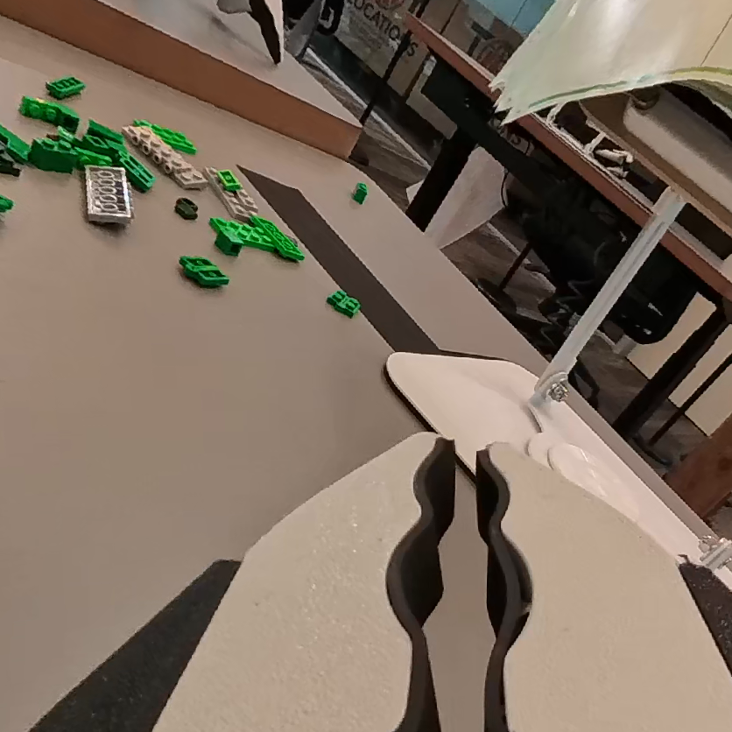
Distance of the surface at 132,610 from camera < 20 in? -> yes
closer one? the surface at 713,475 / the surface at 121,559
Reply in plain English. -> The surface at 121,559 is closest.
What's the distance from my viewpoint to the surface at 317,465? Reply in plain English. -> 10.5 in, roughly.
